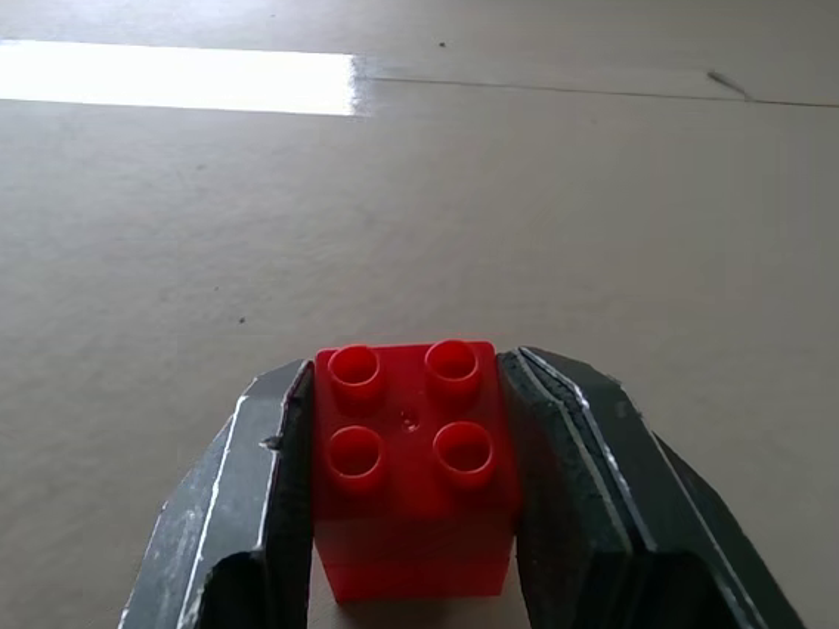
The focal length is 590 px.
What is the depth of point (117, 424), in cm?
13.2
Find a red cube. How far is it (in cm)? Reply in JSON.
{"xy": [417, 487], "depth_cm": 8.1}
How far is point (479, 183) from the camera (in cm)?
19.7
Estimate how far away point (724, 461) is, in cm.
12.3
